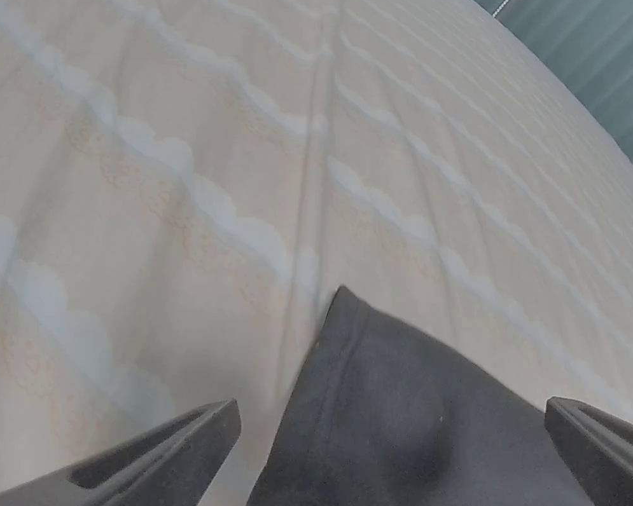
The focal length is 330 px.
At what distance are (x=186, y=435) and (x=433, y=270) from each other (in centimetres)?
14.2

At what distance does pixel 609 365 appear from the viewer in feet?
0.662

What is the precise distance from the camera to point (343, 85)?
0.737ft

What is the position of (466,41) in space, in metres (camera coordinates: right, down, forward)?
(0.240, -0.366, 0.459)

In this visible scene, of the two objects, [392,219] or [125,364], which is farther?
[392,219]

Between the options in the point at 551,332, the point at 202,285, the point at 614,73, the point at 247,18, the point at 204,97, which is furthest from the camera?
the point at 614,73

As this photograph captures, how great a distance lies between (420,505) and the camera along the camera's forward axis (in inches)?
4.21

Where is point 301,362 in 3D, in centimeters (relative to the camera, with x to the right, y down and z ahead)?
(-0.6, 4.1, 12.4)

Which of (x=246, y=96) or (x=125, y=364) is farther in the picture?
(x=246, y=96)

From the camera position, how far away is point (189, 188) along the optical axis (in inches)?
5.51

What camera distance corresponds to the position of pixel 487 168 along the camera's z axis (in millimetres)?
257

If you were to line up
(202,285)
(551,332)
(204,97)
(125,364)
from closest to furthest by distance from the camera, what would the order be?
(125,364) < (202,285) < (204,97) < (551,332)

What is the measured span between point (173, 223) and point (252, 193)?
0.038 meters

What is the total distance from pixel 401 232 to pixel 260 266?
82mm

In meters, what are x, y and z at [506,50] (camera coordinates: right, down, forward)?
(0.415, -0.472, 0.595)

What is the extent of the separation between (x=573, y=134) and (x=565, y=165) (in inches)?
8.91

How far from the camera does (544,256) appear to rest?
231mm

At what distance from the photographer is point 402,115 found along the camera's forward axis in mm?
239

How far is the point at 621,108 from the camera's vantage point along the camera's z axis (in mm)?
934

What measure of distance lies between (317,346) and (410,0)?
1.896 ft

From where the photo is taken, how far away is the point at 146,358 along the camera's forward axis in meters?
0.104

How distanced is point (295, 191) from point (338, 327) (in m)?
0.069

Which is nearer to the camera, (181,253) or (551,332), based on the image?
(181,253)
